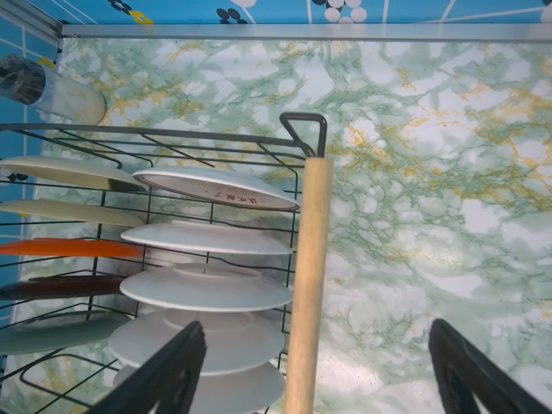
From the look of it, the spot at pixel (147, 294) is 22.3 cm from the camera.
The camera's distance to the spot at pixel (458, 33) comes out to 28.1 cm.
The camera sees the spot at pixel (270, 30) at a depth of 39.3 cm.
